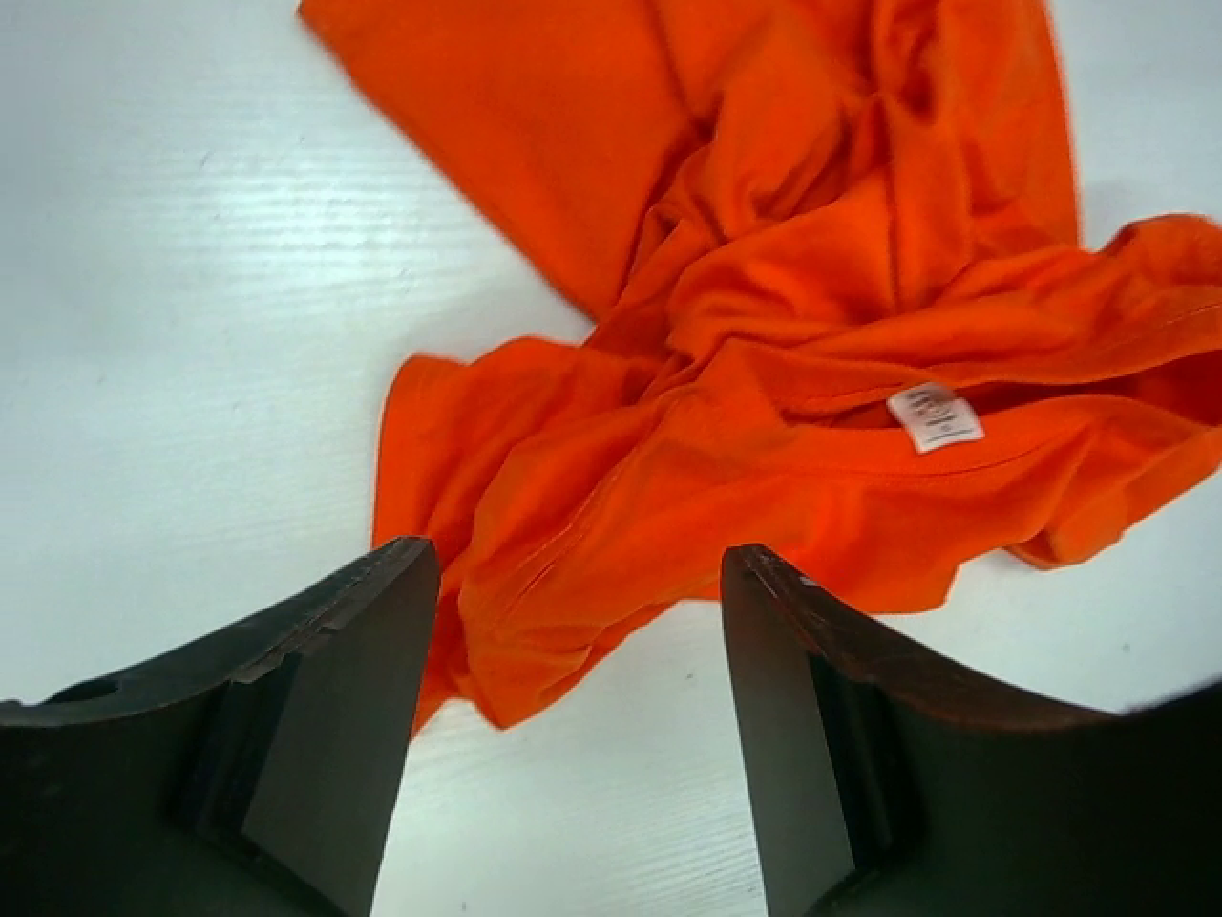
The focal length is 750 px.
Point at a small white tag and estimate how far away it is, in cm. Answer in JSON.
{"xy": [936, 419], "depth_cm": 28.2}
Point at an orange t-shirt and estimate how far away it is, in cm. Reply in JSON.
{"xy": [804, 205], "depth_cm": 28.6}
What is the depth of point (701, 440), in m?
0.24
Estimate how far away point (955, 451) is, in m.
0.28
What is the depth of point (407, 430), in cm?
27.4
